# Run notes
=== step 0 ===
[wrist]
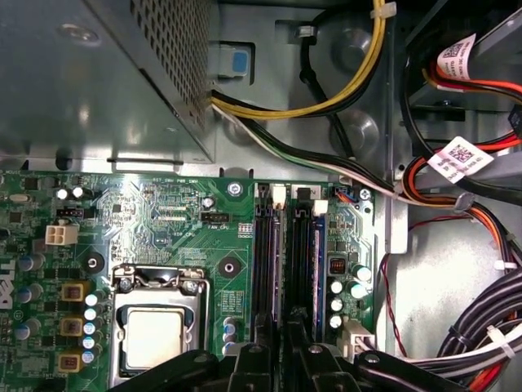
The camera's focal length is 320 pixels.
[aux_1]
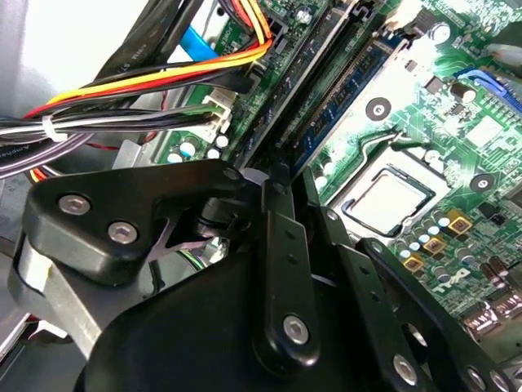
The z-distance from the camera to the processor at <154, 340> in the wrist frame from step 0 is 17 cm.
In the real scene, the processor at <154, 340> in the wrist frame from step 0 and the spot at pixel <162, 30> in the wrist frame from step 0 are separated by 15 cm, point to point.
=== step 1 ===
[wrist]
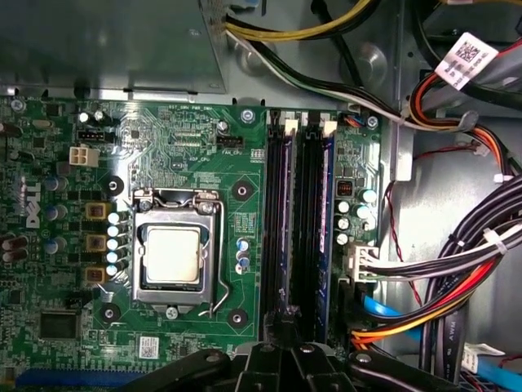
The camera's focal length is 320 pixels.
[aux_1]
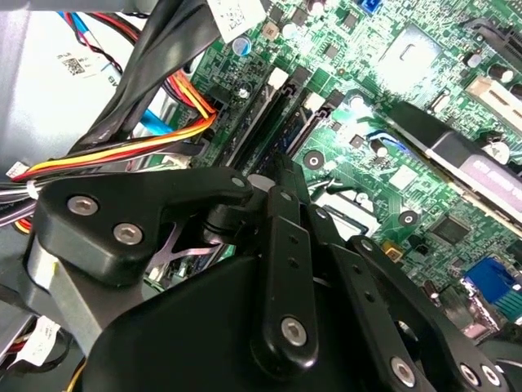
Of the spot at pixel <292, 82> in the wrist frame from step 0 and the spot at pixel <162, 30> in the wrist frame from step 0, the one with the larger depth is the spot at pixel <292, 82> in the wrist frame from step 0.
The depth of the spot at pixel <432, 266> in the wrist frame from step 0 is 20 cm.
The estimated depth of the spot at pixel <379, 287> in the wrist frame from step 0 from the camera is 19 cm.
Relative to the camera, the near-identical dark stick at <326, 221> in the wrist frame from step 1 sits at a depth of 17 cm.
